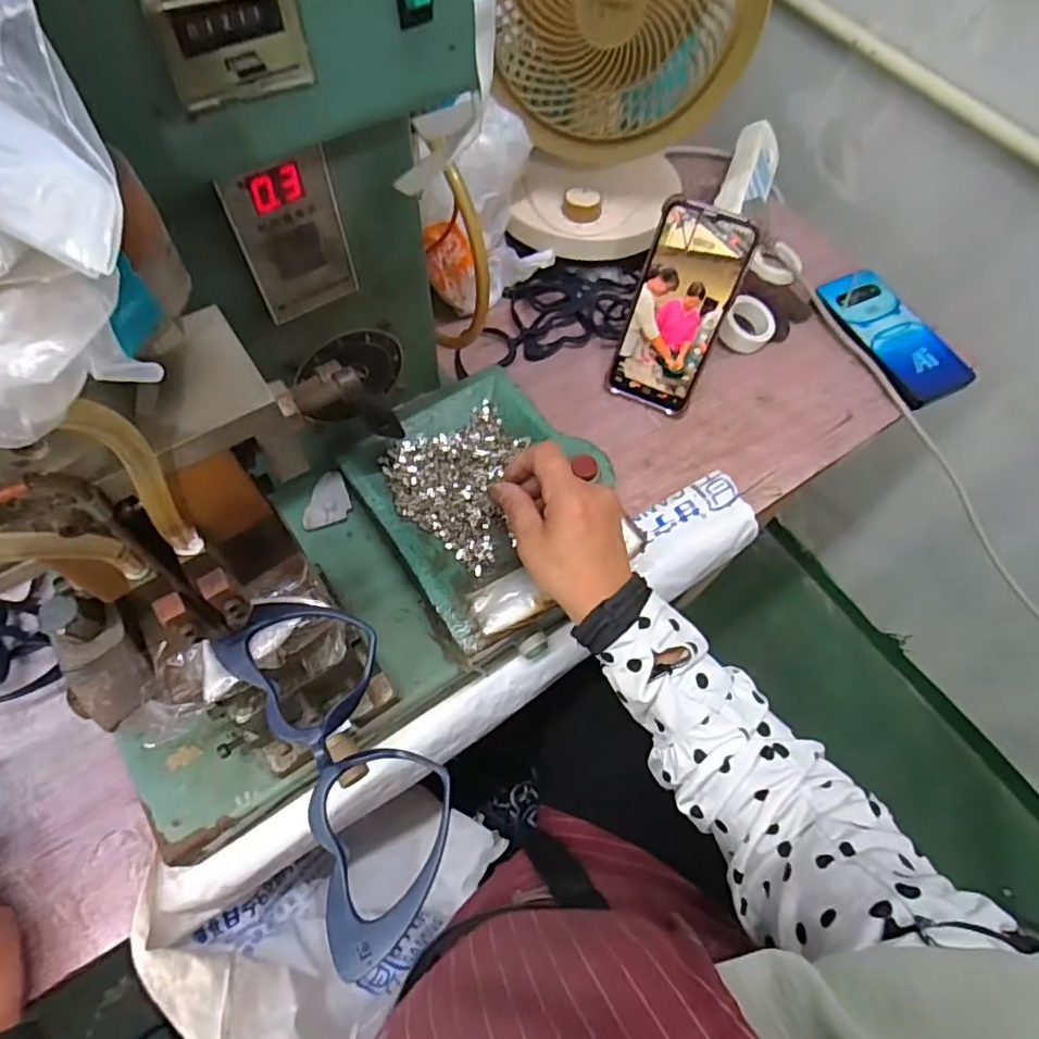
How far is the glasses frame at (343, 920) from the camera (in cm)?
25.0
